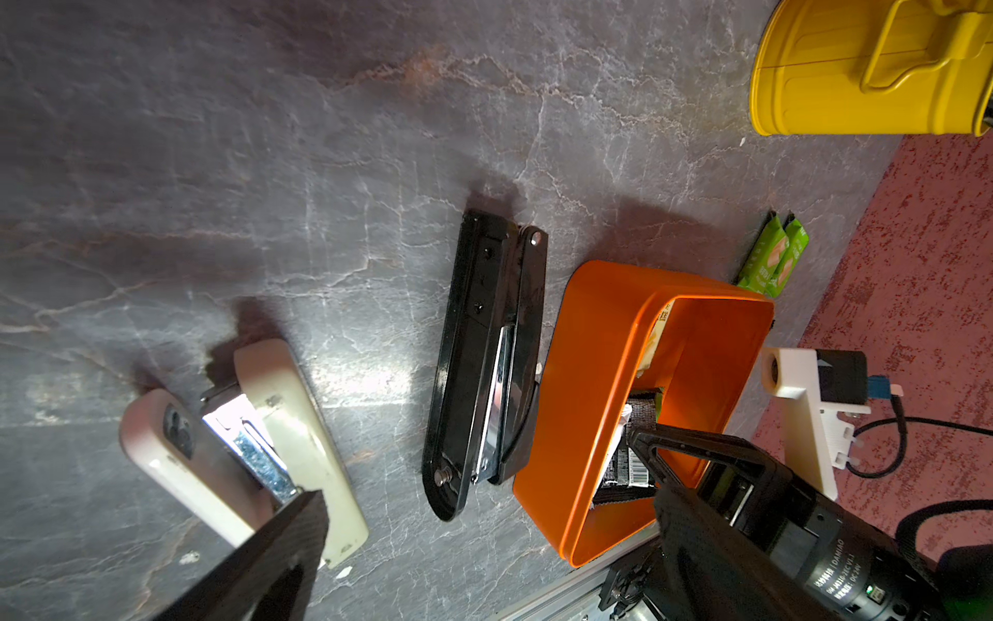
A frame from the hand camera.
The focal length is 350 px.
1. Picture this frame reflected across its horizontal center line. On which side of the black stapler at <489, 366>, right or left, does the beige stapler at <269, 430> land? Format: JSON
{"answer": "left"}
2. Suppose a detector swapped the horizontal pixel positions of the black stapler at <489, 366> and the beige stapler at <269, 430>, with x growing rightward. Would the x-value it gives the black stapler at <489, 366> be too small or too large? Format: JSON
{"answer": "too small"}
